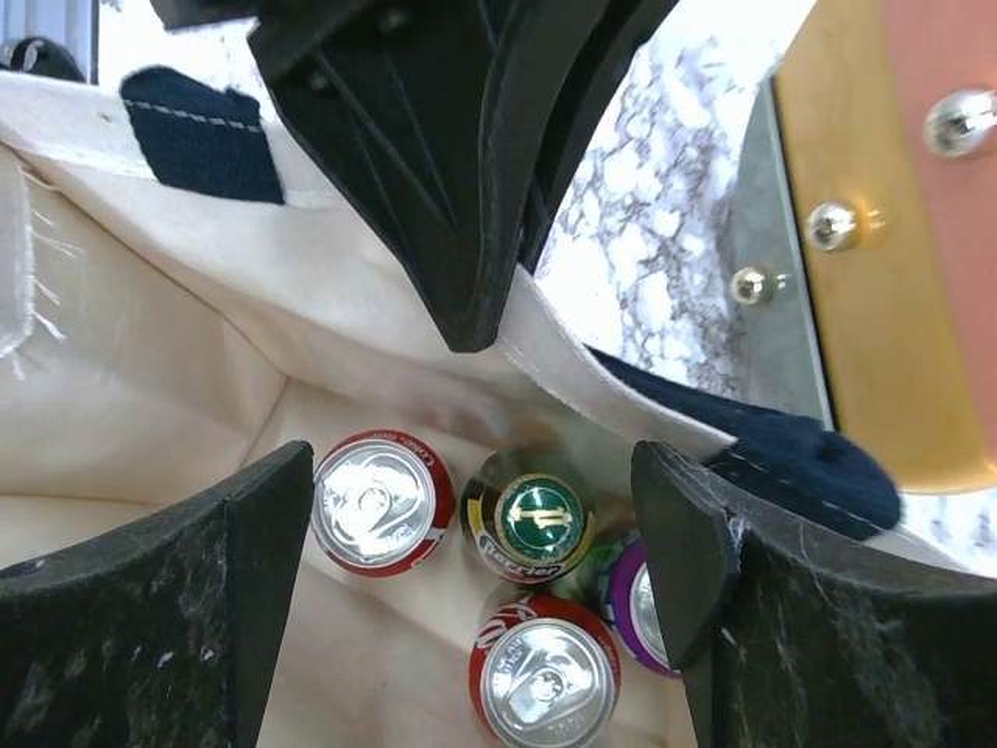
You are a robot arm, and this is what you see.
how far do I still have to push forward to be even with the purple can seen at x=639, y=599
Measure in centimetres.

The axial distance from the jaws to the purple can seen at x=639, y=599 is 0.9 centimetres.

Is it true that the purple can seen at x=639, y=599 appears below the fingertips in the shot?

Yes.

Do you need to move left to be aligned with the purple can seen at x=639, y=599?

No

